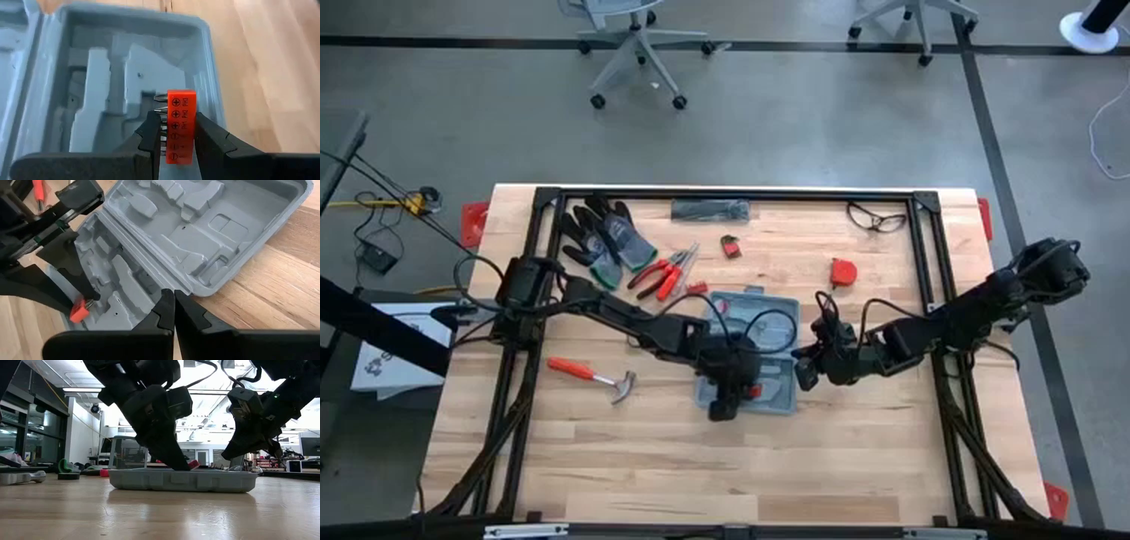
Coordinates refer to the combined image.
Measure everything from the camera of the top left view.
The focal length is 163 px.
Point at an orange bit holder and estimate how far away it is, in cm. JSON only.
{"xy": [179, 126], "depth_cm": 9.6}
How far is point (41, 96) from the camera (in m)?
0.105
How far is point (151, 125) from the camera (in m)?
0.085
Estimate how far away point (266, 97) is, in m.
0.162
